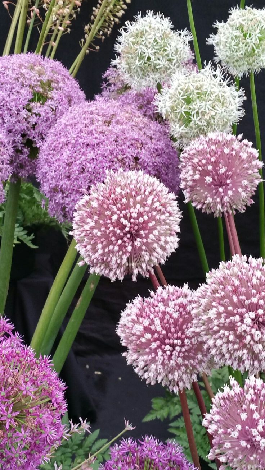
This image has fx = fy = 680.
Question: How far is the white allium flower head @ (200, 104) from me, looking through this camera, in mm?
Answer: around 790 mm

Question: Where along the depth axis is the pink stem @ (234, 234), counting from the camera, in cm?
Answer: around 73.7 cm

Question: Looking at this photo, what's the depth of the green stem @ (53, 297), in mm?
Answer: around 935 mm

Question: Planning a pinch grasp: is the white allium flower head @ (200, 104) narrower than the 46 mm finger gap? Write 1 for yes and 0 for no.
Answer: 0

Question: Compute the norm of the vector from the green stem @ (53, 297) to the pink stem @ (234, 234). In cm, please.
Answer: around 30.8 cm

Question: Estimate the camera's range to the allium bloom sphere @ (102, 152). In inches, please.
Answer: around 31.9 in

